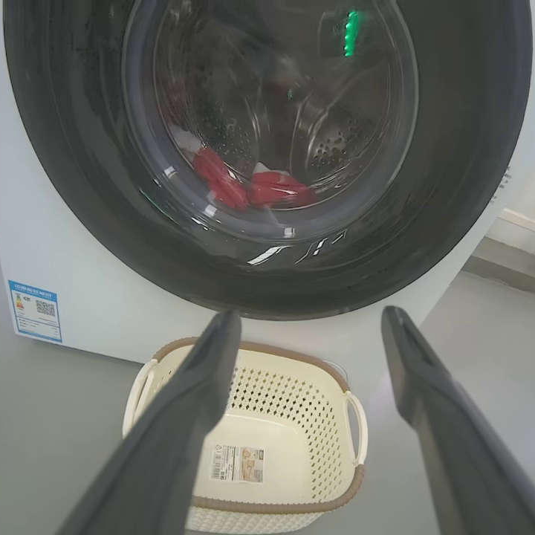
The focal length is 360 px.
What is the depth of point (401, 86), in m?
0.360
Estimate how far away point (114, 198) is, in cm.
38.7
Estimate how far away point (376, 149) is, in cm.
41.1
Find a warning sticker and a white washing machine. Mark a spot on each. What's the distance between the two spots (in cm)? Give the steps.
Warning sticker: at (236, 461), depth ≈ 51.5 cm
White washing machine: at (249, 149), depth ≈ 47.3 cm
Difference in the image plane ≈ 43.3 cm
Depth difference = 51.5 - 47.3 = 4.2 cm
Straight-line distance = √(difference in the image plane² + depth difference²) = √(43.3² + 4.2²) = 43.5 cm
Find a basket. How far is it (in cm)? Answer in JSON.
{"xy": [279, 474], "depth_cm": 52.1}
